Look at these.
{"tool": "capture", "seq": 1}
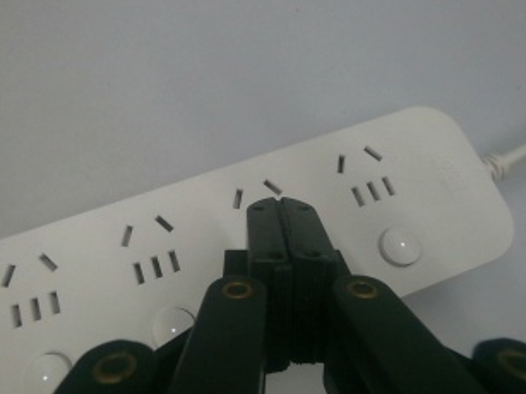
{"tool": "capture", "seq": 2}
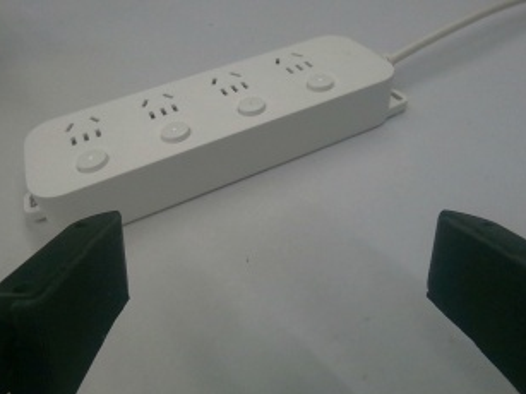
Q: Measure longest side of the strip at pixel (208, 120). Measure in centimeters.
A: 19.4 centimetres
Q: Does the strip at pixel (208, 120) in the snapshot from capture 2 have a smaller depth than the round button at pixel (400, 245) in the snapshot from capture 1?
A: no
